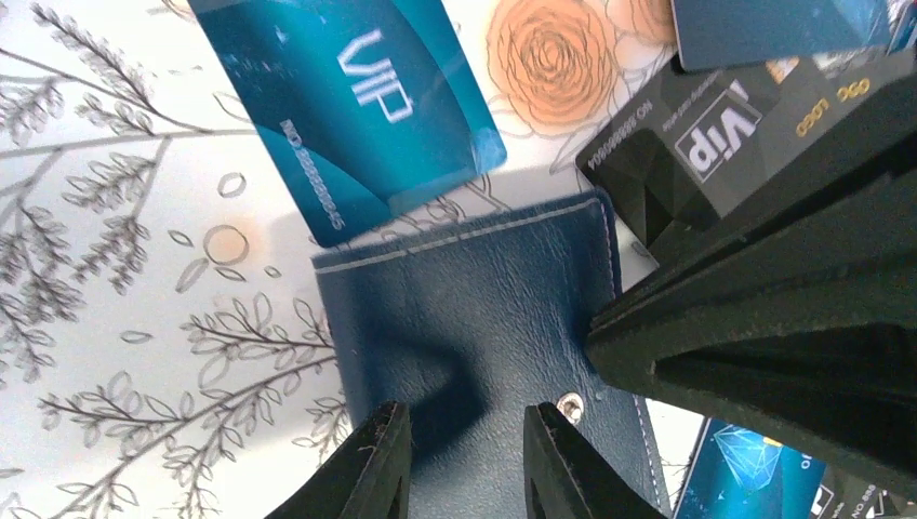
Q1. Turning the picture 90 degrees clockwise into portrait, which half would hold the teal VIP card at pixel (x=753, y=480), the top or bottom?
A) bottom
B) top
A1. A

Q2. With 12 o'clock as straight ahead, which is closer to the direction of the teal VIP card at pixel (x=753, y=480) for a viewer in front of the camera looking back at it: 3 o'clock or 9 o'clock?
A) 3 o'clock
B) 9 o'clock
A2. B

